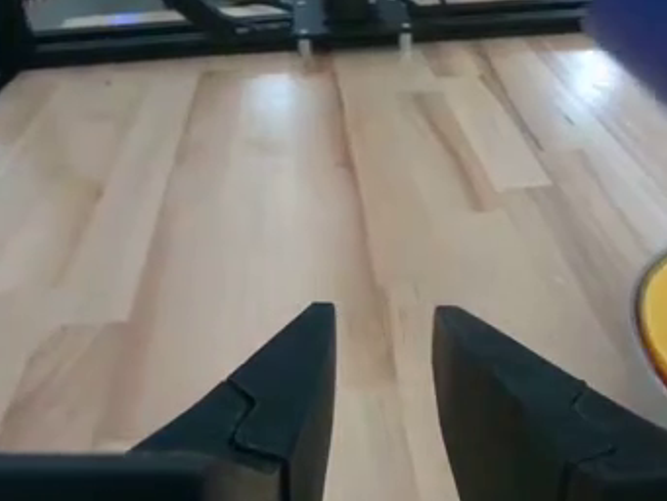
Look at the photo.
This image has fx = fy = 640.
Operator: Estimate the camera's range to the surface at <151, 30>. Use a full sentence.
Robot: Along the camera's viewing axis, the surface at <151, 30> is 70.2 centimetres out.
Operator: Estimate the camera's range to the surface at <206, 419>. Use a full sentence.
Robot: Along the camera's viewing axis, the surface at <206, 419> is 6.6 centimetres out.
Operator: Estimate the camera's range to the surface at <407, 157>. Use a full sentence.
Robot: Along the camera's viewing axis, the surface at <407, 157> is 48.2 centimetres out.
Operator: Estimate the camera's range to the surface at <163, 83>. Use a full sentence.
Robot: Along the camera's viewing axis, the surface at <163, 83> is 62.7 centimetres out.
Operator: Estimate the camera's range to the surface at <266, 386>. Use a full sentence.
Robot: Along the camera's viewing axis, the surface at <266, 386> is 7.4 centimetres out.
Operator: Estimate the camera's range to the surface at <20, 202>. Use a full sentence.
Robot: Along the camera's viewing axis, the surface at <20, 202> is 45.5 centimetres out.
